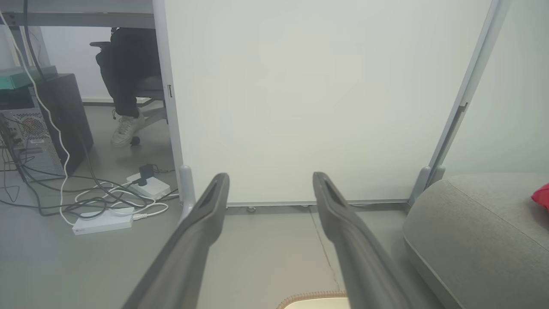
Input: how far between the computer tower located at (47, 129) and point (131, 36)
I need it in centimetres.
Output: 65.7
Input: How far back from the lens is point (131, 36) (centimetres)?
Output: 114.6
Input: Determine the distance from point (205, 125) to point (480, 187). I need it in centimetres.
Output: 77.7
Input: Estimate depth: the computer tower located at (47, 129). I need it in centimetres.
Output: 90.0
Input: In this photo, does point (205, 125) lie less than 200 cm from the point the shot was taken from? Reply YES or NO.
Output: YES
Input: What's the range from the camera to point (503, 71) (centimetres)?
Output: 70.4
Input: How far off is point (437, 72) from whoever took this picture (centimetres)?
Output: 68.4
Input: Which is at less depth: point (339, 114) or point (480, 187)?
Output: point (480, 187)
